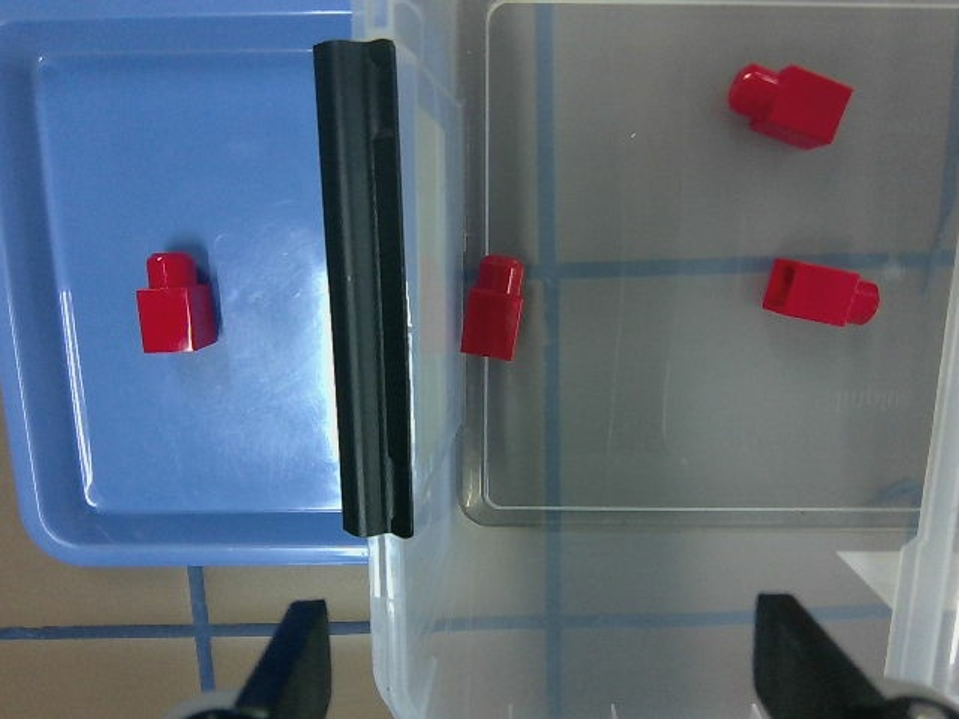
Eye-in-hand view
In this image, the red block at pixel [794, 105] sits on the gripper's right.
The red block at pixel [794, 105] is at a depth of 37.0 centimetres.
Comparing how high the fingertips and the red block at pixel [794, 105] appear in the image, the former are lower.
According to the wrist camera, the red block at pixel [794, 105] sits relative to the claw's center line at 17.0 centimetres up.
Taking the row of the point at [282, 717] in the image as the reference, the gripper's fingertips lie above it.
